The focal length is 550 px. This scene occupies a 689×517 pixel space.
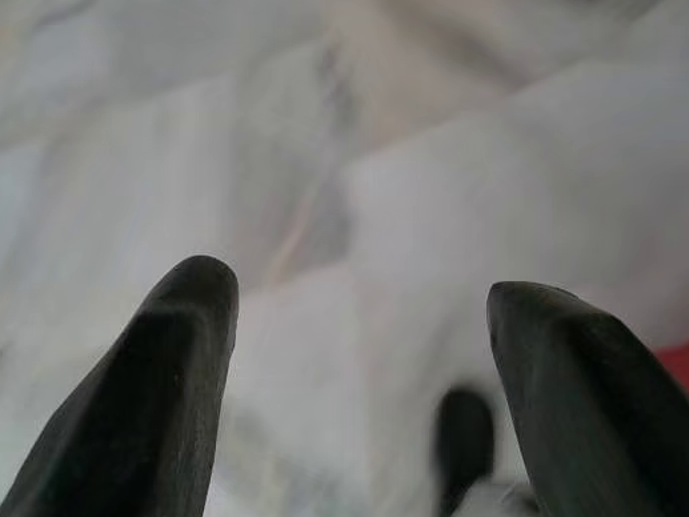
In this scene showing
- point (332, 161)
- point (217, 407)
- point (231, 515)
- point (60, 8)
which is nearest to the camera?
point (217, 407)

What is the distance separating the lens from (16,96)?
0.820 m

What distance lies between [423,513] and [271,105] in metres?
0.578

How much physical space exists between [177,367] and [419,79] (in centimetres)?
80.8

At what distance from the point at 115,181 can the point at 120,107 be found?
11.9 centimetres

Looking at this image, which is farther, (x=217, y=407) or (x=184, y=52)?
(x=184, y=52)

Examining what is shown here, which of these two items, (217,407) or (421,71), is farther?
(421,71)

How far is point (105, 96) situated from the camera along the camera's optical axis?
81.6 cm

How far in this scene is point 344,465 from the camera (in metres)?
0.622

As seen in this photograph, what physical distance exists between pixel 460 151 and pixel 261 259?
0.325 m

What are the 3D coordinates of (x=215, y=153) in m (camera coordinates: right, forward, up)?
(-0.188, 0.784, 0.152)

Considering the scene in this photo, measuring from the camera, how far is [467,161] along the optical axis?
783mm

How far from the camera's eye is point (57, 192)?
79.1 cm

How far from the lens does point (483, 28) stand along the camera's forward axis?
0.840m

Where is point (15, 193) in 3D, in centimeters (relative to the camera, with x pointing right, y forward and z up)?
(-49.2, 79.3, 9.7)

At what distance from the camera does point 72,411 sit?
0.060 metres

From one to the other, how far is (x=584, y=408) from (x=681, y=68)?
98.0 cm

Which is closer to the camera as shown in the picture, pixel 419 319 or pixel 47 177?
pixel 419 319

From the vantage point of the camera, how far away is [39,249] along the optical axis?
775mm

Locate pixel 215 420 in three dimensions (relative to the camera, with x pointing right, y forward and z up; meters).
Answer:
(-0.021, 0.088, -0.026)

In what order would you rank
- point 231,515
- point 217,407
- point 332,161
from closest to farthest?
point 217,407, point 231,515, point 332,161

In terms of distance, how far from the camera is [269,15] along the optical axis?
0.837 meters

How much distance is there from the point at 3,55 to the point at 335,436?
0.773 metres
